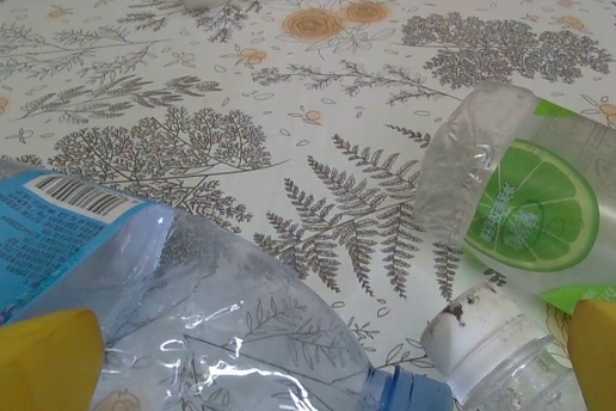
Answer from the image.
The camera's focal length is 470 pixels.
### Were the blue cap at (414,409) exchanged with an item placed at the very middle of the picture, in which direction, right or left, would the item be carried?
right

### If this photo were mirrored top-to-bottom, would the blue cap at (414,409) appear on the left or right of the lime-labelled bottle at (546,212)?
left

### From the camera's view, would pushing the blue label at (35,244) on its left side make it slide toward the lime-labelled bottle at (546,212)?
yes

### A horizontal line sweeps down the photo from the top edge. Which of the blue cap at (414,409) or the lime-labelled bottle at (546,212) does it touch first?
the lime-labelled bottle

